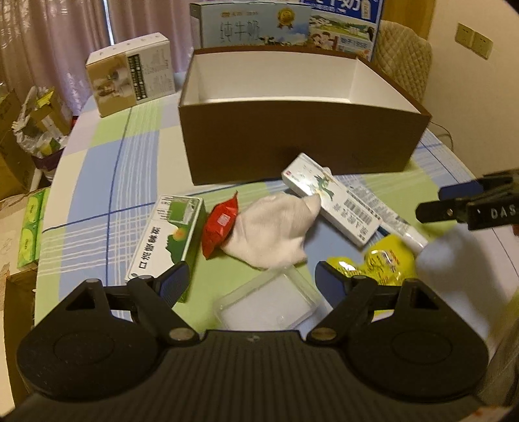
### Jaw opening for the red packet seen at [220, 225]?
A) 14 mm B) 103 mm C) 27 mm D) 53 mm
C)

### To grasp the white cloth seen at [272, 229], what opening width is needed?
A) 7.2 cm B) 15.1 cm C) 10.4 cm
A)

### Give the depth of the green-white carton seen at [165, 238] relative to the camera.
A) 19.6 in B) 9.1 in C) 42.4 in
B)

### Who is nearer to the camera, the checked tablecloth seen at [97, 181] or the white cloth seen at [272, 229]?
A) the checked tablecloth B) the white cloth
B)

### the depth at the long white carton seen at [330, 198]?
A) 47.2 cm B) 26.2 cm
B)

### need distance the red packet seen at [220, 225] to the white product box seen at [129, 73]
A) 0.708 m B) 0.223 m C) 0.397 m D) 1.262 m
C)

